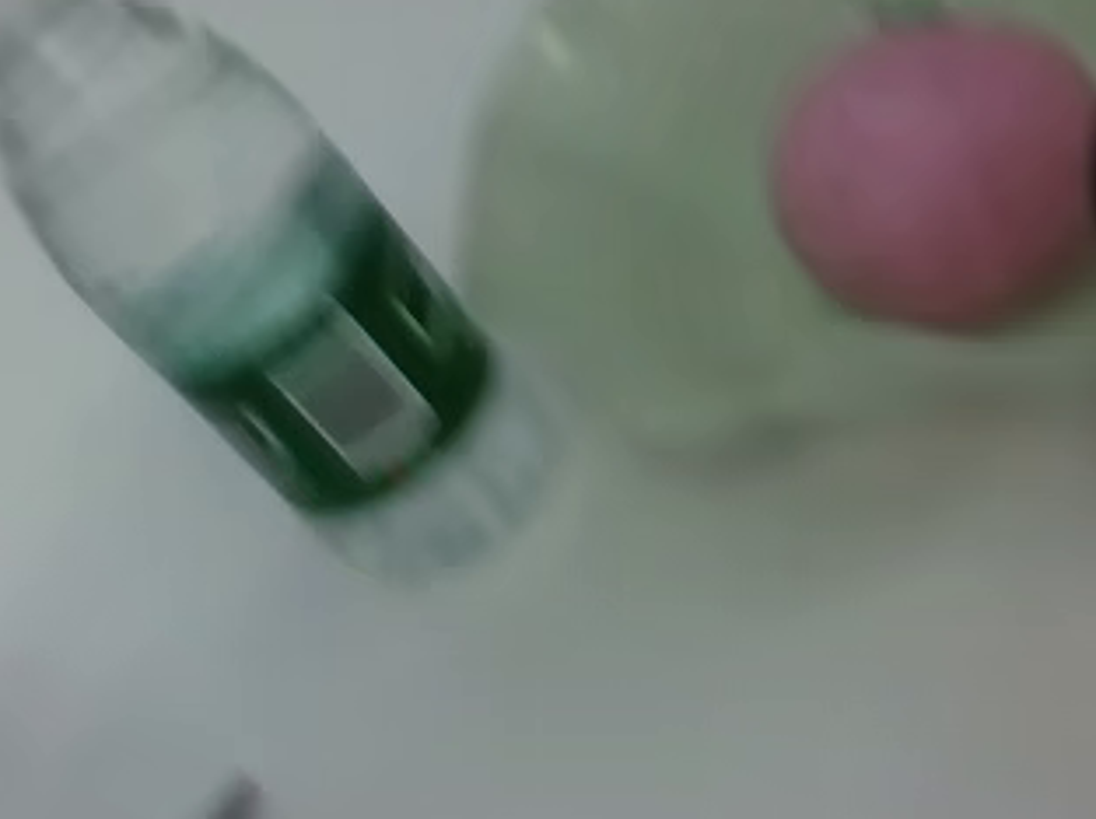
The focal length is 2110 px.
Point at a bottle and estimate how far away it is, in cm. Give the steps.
Position in the image: (169, 173)
Edge pixels: (102, 320), (317, 129)
Apparent size = sqrt((317 - 102)^2 + (320 - 129)^2) = 288 px
True size: about 5.7 cm
Depth = focal length * true size / apparent size = 2110 * 5.7 / 288 = 41.8 cm
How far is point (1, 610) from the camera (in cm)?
55.7
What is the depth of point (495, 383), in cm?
45.7
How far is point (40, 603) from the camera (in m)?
0.55
